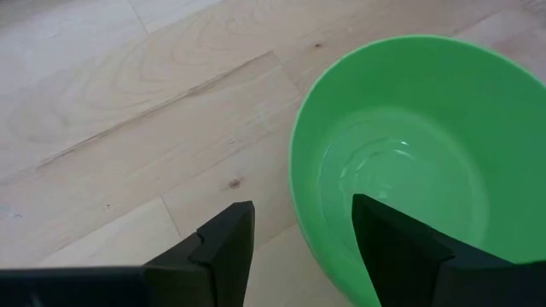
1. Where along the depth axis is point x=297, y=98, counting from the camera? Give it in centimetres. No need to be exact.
It's about 16cm away.
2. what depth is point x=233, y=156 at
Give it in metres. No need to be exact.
I'd say 0.15m.
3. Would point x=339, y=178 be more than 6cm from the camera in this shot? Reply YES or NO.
YES
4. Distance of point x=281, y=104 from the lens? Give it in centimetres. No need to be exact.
16cm from the camera.
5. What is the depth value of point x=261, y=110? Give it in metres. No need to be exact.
Its depth is about 0.16m.
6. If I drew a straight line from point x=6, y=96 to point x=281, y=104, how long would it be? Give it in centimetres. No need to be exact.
My estimate is 16cm.
